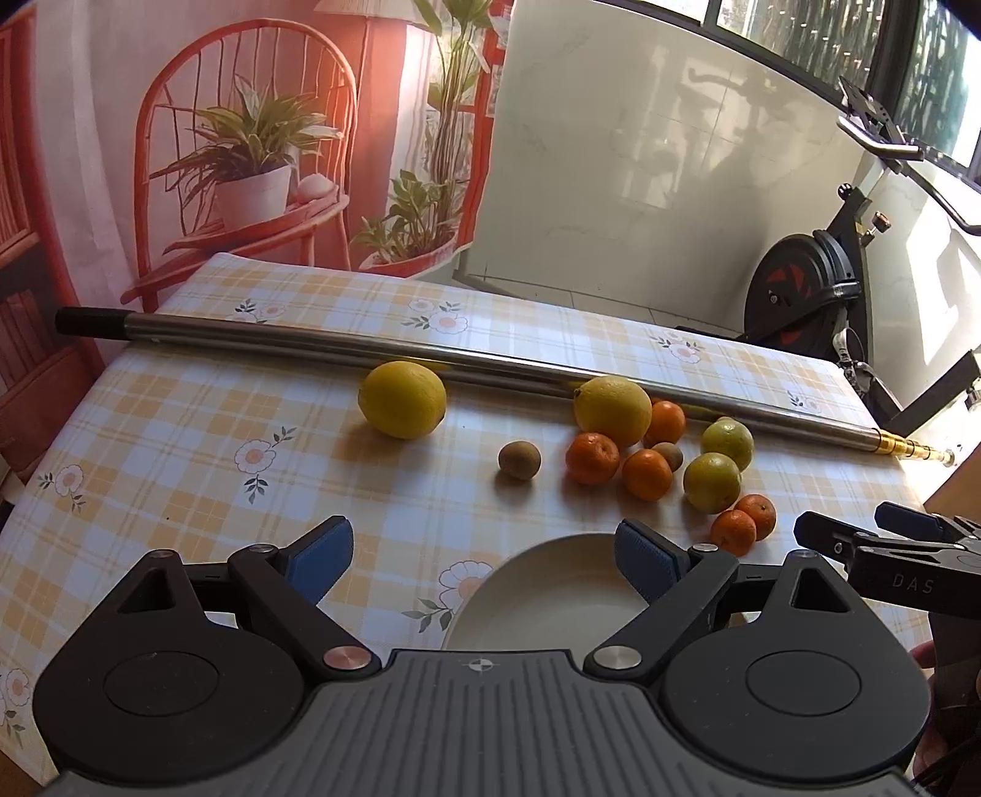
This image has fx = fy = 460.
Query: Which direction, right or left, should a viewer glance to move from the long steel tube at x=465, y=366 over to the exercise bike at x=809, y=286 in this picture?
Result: right
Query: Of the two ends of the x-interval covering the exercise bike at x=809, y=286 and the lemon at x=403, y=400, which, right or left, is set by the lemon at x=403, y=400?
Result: left
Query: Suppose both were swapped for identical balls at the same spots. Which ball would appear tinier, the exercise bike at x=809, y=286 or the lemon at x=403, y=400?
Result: the exercise bike
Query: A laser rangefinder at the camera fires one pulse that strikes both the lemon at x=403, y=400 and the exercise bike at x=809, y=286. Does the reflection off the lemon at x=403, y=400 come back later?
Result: no
